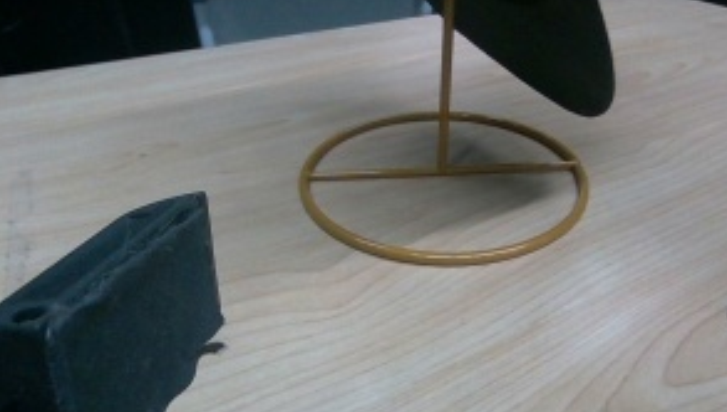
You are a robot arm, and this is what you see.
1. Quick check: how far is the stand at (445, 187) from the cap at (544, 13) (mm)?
110 millimeters
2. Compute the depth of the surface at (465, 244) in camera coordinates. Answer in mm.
250 millimeters
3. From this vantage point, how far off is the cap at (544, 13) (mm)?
212 millimeters
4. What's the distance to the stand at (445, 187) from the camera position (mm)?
293 millimeters
